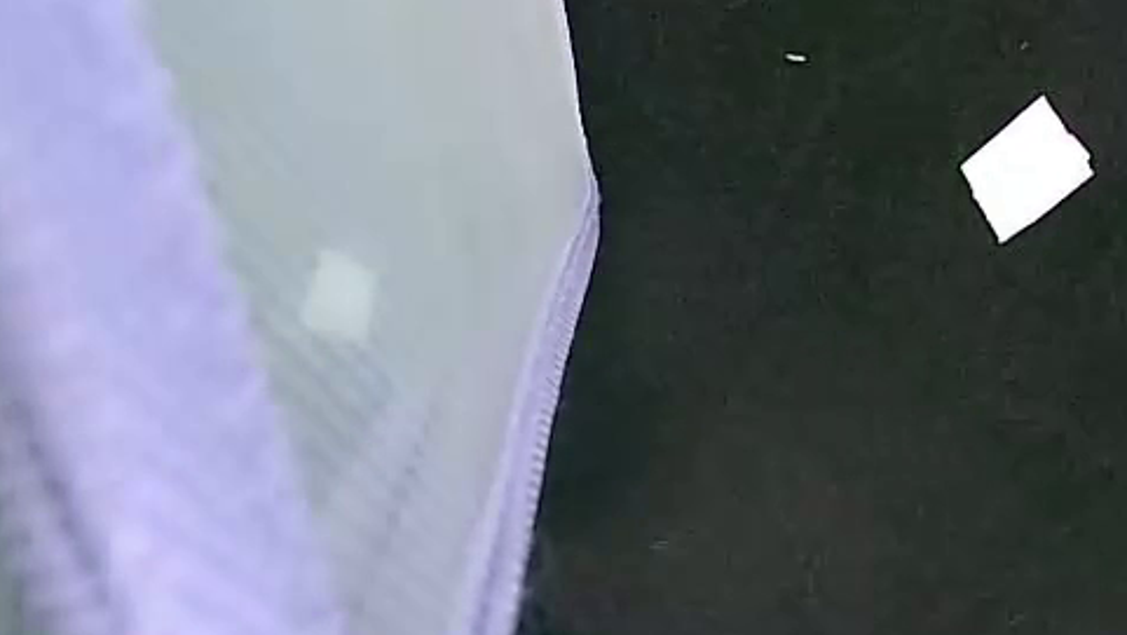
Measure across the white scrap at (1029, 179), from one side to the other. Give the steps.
Real size ≈ 2.1 cm
Edge pixels: (995, 135), (1052, 207)
Apparent size = √((1052 − 995)² + (207 − 135)²) = 92 px
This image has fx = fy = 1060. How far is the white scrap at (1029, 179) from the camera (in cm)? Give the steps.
Distance from the camera = focal length × real size / apparent size = 1060 × 2.1 / 92 = 24.2 cm
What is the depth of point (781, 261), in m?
0.244
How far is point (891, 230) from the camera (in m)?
0.242
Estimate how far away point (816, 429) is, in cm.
25.5
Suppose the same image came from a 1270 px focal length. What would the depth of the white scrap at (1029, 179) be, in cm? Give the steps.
Distance from the camera = focal length × real size / apparent size = 1270 × 2.1 / 92 = 29.0 cm
